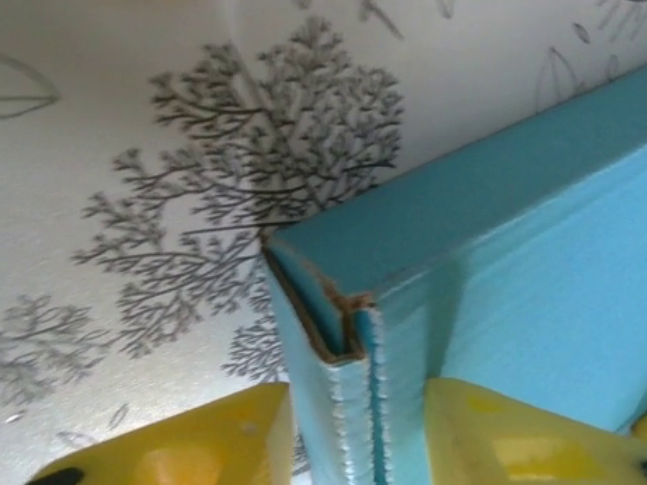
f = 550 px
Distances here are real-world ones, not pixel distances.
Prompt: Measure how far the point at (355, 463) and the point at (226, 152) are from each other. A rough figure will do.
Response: 6 cm

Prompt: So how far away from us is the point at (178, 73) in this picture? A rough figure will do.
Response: 7 cm

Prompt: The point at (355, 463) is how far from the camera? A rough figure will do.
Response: 9 cm

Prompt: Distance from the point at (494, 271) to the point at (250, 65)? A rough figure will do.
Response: 5 cm

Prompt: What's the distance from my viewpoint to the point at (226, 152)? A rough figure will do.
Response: 8 cm

